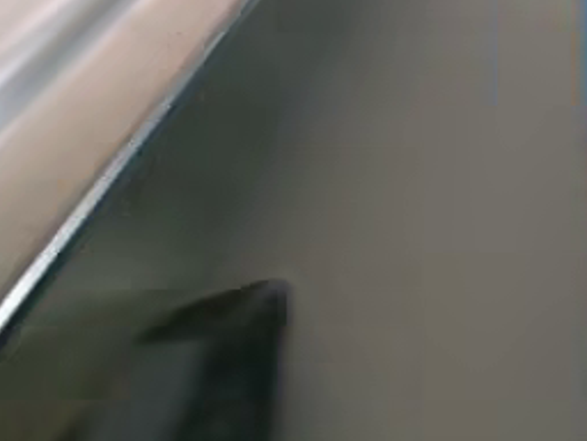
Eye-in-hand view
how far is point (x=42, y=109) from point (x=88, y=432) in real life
Around 3.6 cm.
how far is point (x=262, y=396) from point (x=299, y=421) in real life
Around 2.1 cm.
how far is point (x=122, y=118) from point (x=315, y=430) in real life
Around 3.9 cm.
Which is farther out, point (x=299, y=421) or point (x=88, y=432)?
Point (x=299, y=421).
